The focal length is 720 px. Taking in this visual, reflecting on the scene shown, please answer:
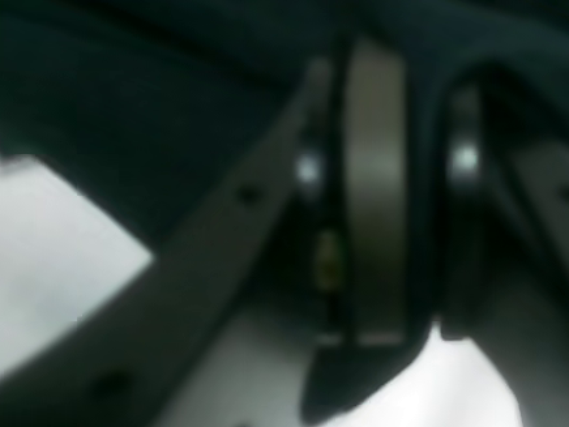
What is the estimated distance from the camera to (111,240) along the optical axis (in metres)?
0.322

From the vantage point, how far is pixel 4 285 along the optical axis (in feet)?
1.115

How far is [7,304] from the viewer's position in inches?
13.30

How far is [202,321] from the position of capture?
0.068 metres
